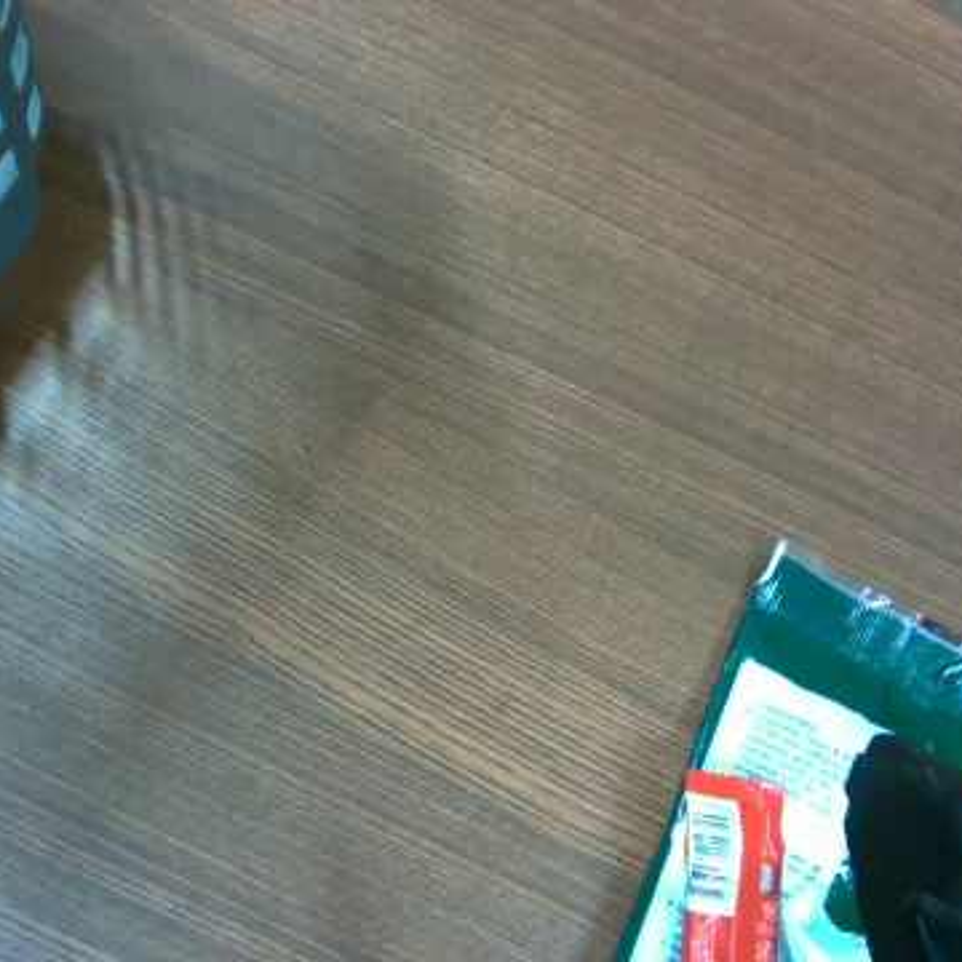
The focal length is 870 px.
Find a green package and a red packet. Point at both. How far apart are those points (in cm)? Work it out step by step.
Green package: at (851, 669), depth ≈ 29.4 cm
Red packet: at (733, 843), depth ≈ 27.4 cm
Difference across the image ≈ 7.0 cm
Depth difference = 29.4 − 27.4 = 2.0 cm
Straight-line distance = √(difference across the image² + depth difference²) = √(7.0² + 2.0²) = 7.3 cm
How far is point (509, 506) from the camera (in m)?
0.300
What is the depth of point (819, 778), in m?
0.282
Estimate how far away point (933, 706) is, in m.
0.294
